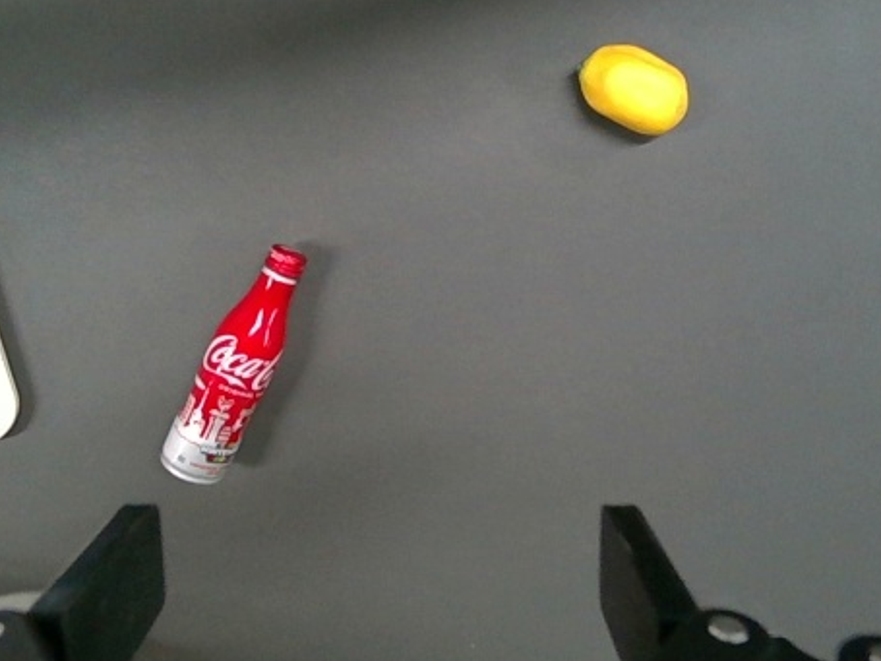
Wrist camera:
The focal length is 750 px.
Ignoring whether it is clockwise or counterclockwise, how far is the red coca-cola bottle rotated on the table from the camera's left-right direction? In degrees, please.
Approximately 63°

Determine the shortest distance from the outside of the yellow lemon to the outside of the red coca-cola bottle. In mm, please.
Approximately 233 mm

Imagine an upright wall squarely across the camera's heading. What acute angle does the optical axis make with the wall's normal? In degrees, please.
Approximately 76°

